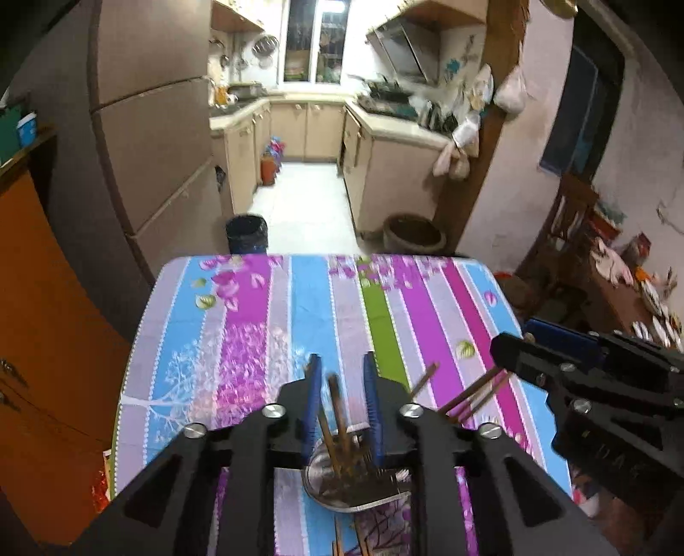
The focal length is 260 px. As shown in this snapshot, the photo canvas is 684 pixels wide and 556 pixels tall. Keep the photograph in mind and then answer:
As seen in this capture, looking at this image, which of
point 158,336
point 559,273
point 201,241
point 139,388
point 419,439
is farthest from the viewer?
point 559,273

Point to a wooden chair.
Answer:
[569,223]

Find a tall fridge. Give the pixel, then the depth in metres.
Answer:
[150, 128], 0.457 metres

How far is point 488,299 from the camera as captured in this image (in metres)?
0.53

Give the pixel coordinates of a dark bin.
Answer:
(247, 235)

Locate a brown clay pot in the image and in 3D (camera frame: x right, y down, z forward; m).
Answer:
(414,233), at (0.468, -0.369, 1.618)

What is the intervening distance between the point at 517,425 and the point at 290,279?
507 millimetres

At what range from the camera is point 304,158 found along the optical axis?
2.71 m

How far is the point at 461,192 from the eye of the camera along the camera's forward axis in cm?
135.5

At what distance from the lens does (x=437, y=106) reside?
1358 millimetres

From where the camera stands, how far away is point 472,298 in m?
0.53

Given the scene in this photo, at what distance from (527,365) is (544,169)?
1.70 meters

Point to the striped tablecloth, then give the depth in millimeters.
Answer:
(257, 334), 418 millimeters

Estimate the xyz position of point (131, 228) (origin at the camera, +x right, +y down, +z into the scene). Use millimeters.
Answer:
(-538, -162, 503)

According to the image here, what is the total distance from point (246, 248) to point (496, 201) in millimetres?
1449

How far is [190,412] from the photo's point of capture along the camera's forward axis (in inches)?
12.27

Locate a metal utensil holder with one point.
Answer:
(342, 479)

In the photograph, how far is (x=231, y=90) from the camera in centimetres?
185.3

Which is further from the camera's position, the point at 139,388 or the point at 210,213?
the point at 210,213

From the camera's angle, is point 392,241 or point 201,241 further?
point 392,241

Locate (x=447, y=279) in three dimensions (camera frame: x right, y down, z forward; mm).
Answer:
(238, -25, 555)

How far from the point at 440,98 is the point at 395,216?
39.47 inches

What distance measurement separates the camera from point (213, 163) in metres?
0.92
